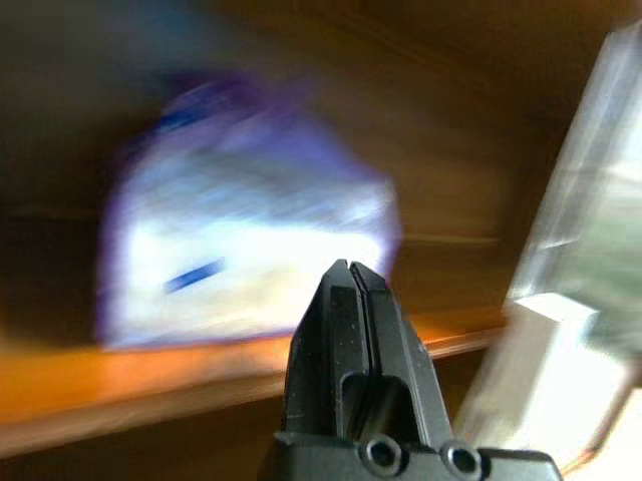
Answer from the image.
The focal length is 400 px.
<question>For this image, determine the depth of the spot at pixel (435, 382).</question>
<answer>71 millimetres</answer>
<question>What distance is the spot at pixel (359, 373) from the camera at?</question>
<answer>68 millimetres</answer>
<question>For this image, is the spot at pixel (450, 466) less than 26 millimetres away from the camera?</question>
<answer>no</answer>
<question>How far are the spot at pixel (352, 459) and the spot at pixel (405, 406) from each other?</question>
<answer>15 millimetres</answer>
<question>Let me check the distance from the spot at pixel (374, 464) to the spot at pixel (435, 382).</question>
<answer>20 millimetres</answer>
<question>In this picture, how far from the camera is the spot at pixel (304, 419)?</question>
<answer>65 millimetres</answer>
